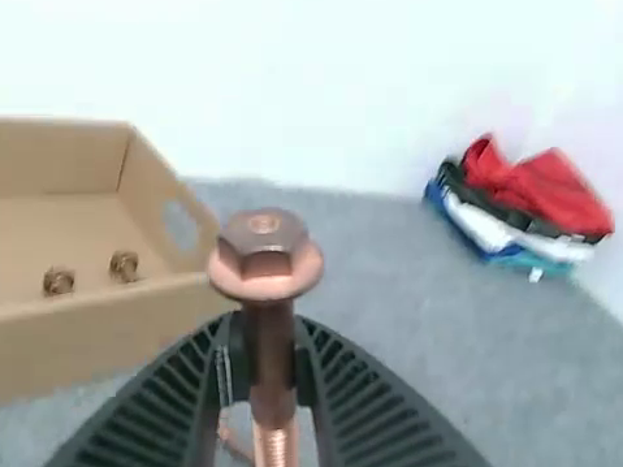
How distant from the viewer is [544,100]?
80.4 cm

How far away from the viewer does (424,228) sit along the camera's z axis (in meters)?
0.719

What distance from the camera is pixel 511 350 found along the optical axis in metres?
0.561

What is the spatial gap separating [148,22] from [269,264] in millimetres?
435

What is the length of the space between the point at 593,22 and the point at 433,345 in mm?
503

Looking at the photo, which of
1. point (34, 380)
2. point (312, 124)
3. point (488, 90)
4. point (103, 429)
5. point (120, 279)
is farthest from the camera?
point (488, 90)

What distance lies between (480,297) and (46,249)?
1.401ft

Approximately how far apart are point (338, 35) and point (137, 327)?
0.367 m

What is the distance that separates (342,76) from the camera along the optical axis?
0.611 meters

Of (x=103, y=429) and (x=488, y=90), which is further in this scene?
(x=488, y=90)

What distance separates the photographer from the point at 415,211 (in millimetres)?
749

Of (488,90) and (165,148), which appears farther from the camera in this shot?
(488,90)

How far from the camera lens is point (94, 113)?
0.505 m

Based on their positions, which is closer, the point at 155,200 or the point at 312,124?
the point at 155,200

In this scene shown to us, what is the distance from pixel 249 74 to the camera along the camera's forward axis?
55.5 cm

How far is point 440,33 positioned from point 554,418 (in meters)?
0.403

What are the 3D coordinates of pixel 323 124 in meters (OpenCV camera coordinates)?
(0.013, -0.119, 0.637)

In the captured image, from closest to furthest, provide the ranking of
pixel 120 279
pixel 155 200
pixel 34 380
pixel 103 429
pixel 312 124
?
pixel 103 429, pixel 34 380, pixel 120 279, pixel 155 200, pixel 312 124

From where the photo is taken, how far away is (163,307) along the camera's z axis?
0.345 metres

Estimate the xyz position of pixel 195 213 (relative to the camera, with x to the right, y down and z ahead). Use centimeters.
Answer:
(-8.5, -1.4, 42.8)

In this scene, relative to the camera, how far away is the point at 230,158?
605 millimetres

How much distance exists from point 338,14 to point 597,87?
1.332ft

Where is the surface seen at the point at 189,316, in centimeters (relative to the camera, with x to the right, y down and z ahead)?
(-7.7, 5.2, 36.8)
